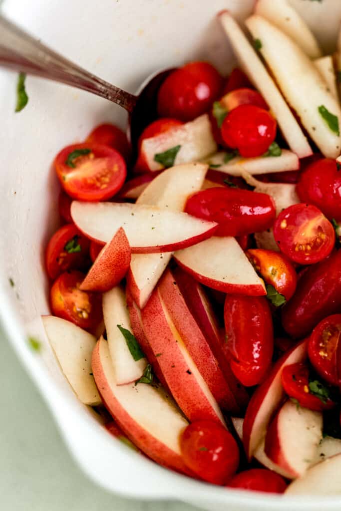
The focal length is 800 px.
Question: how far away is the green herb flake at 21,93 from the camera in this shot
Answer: about 0.253 m

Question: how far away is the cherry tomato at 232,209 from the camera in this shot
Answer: about 0.269 m

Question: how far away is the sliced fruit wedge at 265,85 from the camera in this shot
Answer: about 0.295 m

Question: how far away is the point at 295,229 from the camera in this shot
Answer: about 0.267 m

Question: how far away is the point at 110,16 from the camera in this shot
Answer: about 0.275 m

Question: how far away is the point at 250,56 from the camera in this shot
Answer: about 0.296 m

